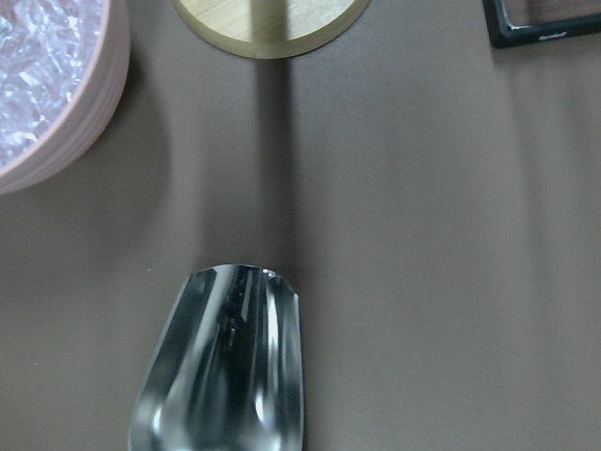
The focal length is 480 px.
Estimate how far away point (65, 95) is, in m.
0.273
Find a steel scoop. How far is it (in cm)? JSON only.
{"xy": [217, 424], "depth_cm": 27.8}
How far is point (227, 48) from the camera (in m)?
0.321
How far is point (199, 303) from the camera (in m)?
0.296
